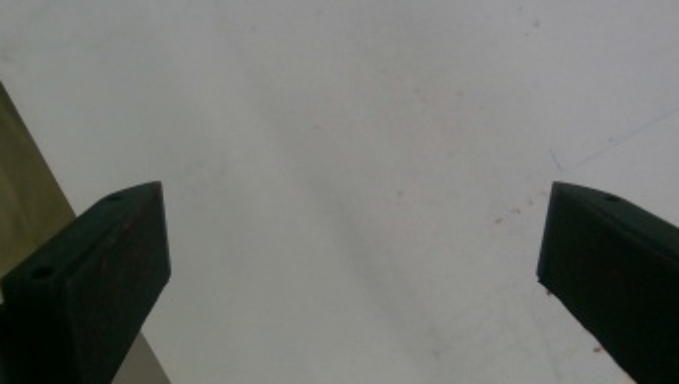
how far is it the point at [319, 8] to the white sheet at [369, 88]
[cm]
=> About 5.2 centimeters
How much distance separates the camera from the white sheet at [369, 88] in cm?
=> About 24.2 centimeters
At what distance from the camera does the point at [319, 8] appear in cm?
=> About 23.8 centimeters
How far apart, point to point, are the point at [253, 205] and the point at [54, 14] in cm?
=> About 15.5 centimeters
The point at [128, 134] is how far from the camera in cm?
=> About 23.5 centimeters
